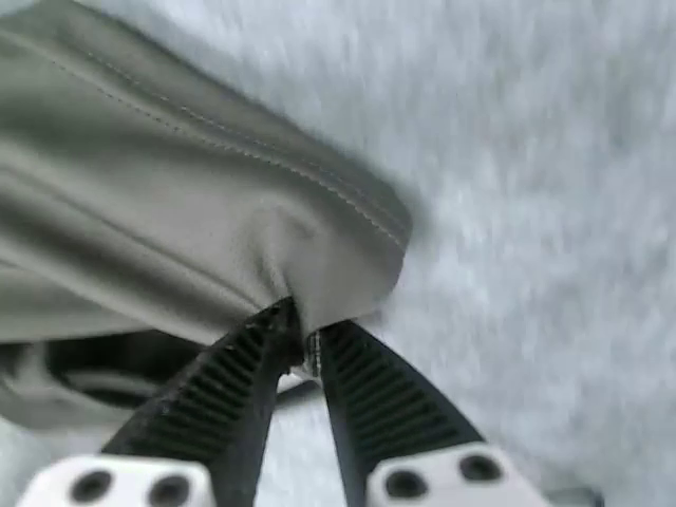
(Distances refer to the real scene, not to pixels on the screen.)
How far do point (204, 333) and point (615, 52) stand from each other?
0.14 metres

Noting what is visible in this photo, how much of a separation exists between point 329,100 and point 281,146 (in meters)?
0.02

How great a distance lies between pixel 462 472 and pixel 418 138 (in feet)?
0.30

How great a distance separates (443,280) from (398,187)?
0.133 feet

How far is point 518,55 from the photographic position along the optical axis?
0.13 m

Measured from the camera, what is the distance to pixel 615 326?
7.03 inches

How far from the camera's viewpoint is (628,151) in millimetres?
140

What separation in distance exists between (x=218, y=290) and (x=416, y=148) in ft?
0.25

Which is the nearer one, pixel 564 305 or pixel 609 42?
pixel 609 42

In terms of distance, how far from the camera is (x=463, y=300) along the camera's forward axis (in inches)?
6.78

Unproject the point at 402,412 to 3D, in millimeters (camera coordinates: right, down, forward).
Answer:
(14, 32, 92)

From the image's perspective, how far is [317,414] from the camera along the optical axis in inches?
8.13

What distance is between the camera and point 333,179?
0.14 meters

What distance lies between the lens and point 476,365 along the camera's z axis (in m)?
0.19

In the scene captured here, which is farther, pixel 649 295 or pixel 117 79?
pixel 649 295

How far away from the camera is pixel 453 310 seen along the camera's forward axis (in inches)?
6.88

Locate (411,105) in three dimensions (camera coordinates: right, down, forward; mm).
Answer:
(22, -39, 133)

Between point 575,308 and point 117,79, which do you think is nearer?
point 117,79

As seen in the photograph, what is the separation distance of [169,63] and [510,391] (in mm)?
174

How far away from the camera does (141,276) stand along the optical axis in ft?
0.49

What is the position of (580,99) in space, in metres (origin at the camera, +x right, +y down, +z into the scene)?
(0.068, -0.040, 0.132)
